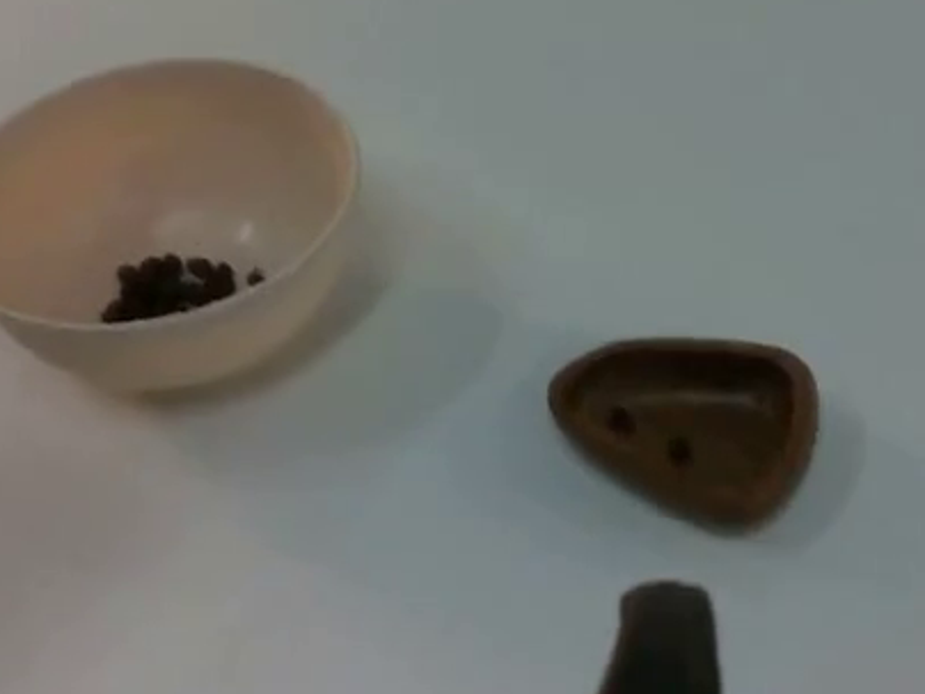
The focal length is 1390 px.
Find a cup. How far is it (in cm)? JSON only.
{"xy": [733, 399], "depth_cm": 49.7}
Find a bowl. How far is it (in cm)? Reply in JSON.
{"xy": [127, 159], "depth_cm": 55.6}
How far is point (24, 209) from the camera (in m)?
0.525
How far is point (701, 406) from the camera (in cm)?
49.8
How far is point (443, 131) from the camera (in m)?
0.623
